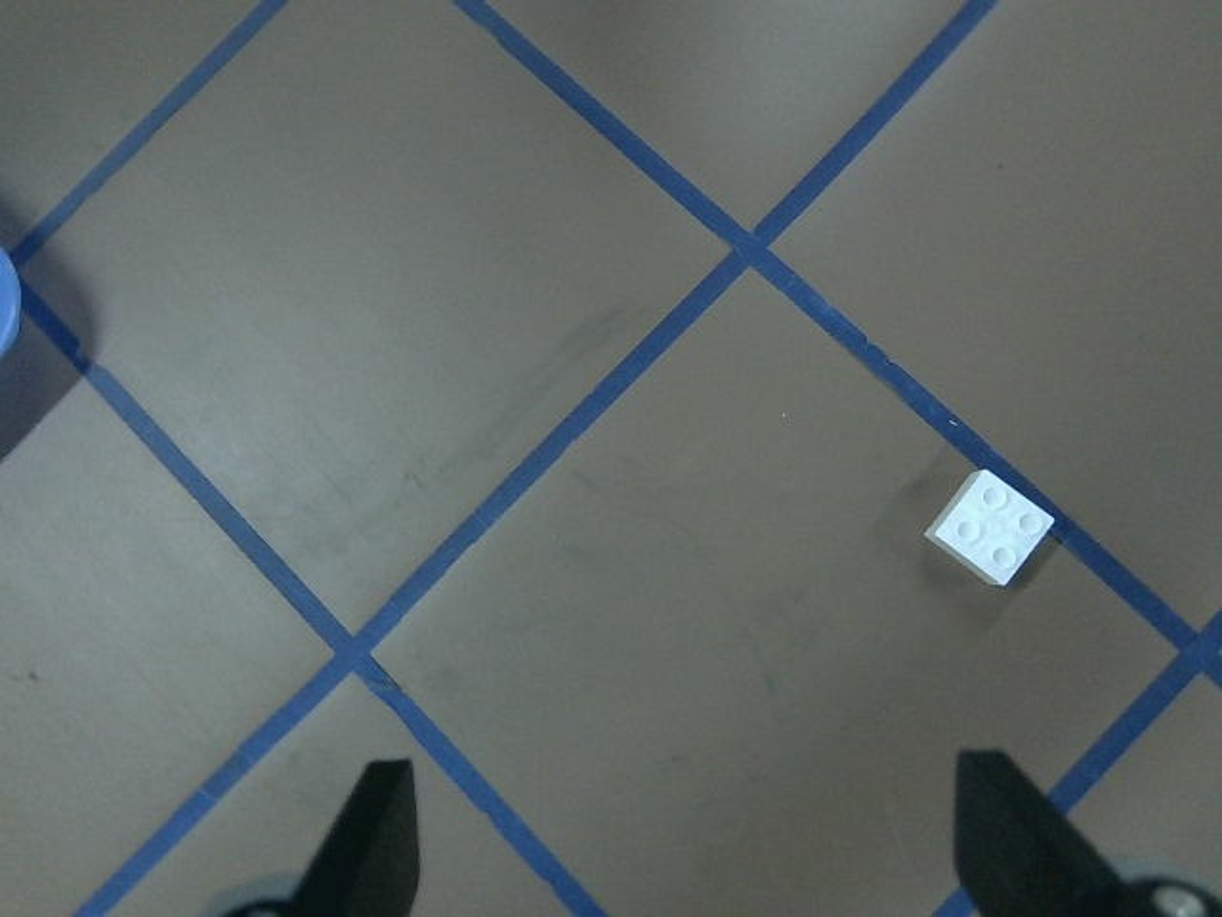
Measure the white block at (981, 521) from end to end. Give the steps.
Real span ≈ 3.4 cm
Edges: (952, 499), (1028, 556)
Apparent span = sqrt((1028 - 952)^2 + (556 - 499)^2) = 95 px
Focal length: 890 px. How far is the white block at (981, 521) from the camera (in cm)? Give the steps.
Depth = focal length * real span / apparent span = 890 * 3.4 / 95 = 31.9 cm
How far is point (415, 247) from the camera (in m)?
0.389
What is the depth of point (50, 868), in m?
0.374
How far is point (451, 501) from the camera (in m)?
0.375
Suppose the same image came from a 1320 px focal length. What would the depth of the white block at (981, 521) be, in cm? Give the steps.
Depth = focal length * real span / apparent span = 1320 * 3.4 / 95 = 47.2 cm
